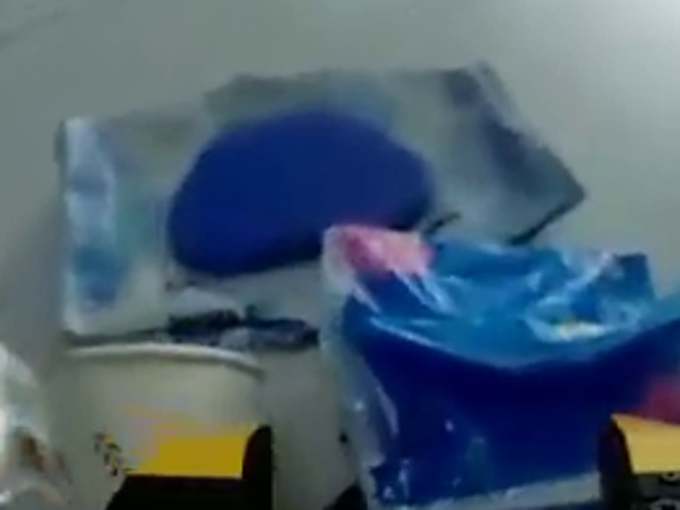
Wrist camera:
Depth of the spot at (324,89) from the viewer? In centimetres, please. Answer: 26.1
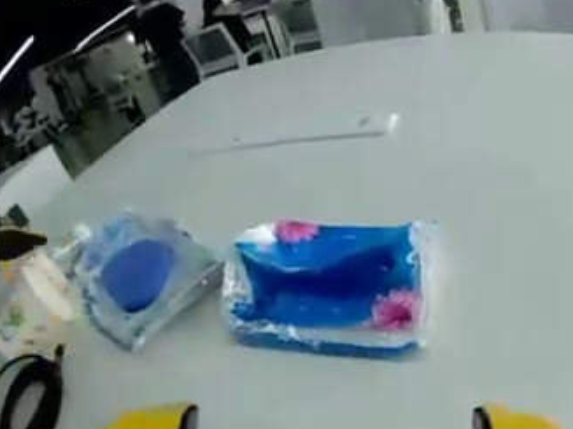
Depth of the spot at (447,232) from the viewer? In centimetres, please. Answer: 25.5
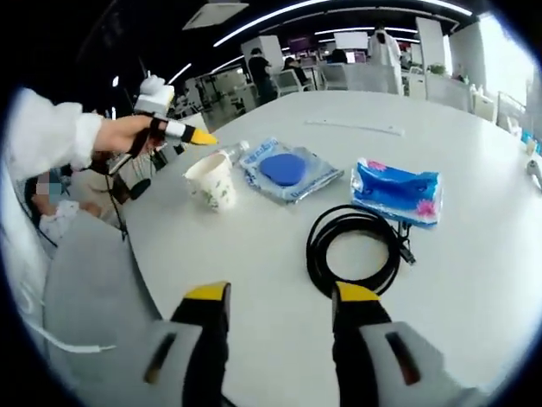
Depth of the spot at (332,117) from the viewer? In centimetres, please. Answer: 51.1
